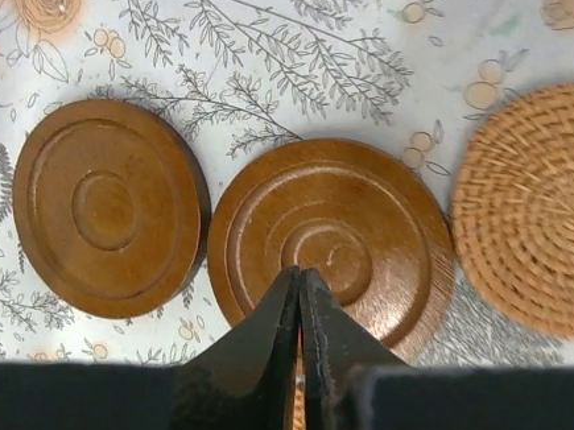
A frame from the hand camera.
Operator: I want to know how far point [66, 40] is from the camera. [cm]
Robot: 25.9 cm
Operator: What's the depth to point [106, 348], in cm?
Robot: 28.4 cm
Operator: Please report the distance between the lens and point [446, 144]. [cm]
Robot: 21.0 cm
